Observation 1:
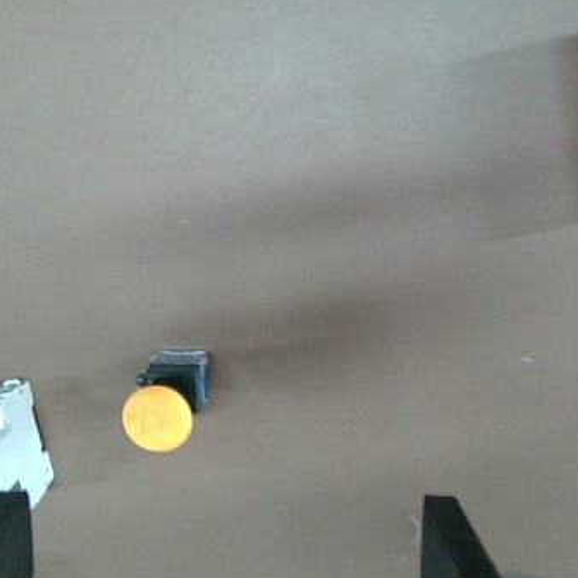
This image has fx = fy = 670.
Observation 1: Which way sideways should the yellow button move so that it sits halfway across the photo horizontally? right
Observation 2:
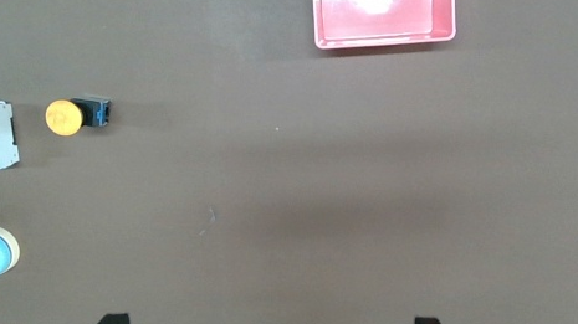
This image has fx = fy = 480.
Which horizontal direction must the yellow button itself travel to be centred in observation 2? right
